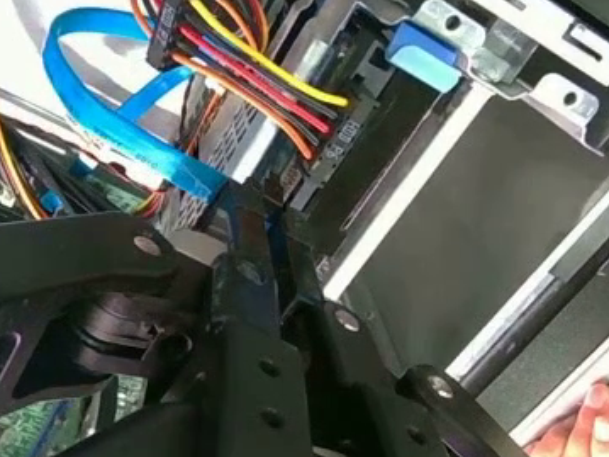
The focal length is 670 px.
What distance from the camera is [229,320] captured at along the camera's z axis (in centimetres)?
10.1

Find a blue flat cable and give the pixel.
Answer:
[100,116]

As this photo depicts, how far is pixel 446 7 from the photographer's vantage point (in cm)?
15.5

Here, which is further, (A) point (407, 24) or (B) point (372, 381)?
(A) point (407, 24)

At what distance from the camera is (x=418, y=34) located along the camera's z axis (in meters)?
0.161

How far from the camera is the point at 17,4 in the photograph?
0.938ft

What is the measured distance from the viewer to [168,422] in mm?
83

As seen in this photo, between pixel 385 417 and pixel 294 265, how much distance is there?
0.174 feet

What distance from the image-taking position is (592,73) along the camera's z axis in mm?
158

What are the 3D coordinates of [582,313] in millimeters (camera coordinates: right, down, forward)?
(71, 22, 183)

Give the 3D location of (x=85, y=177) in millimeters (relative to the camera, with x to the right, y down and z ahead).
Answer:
(-90, -21, 269)

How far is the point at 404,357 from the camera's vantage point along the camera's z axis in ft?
0.841

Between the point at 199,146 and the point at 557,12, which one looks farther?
the point at 199,146

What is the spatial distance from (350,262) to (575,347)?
64 millimetres

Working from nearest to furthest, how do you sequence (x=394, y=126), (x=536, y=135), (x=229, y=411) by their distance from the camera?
(x=229, y=411)
(x=394, y=126)
(x=536, y=135)

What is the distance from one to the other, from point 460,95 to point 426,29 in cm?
2.1

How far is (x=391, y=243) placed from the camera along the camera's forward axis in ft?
1.000
